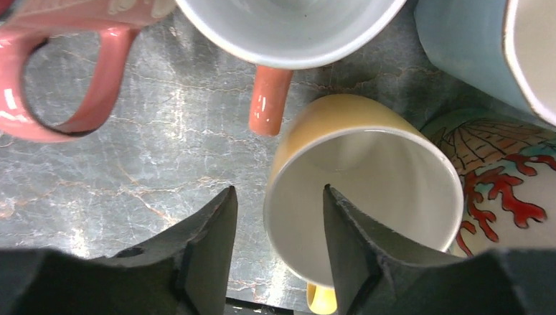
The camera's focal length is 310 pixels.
Input: The point at [2, 60] further away than the upright yellow cup at pixel [382, 180]? Reply YES or NO.
Output: NO
Input: what depth is the coral-patterned cup at pixel [512, 180] at
Give it in cm. Digits only.
Output: 12.3
Input: please estimate depth for the point at [194, 306]
Give it in cm. Digits only.
Output: 7.6
